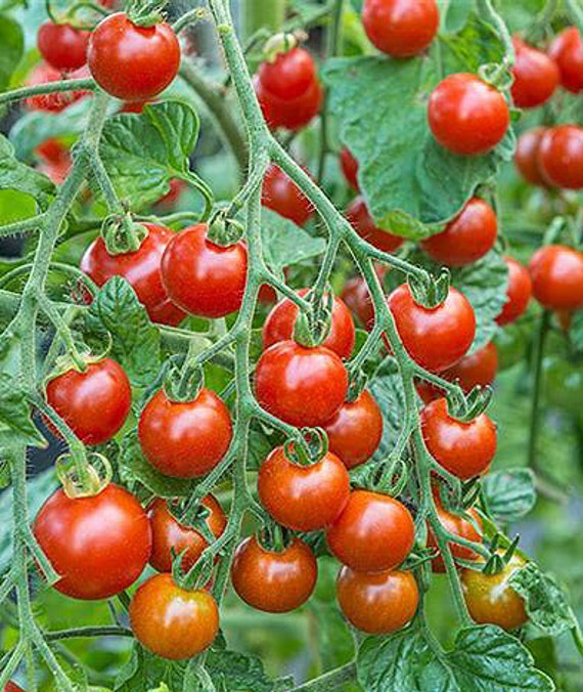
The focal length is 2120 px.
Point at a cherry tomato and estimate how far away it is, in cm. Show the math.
Location: (94, 542)
Edges: (37, 517), (146, 563)
Span in pixels = sqrt((146 - 37)**2 + (563 - 517)**2) = 118 px
Real span ~ 3.2 cm
Distance from the camera = focal length * real span / span in pixels = 2120 * 3.2 / 118 = 57.5 cm
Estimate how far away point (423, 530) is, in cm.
60.7
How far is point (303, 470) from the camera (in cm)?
57.8
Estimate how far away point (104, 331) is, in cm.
59.7
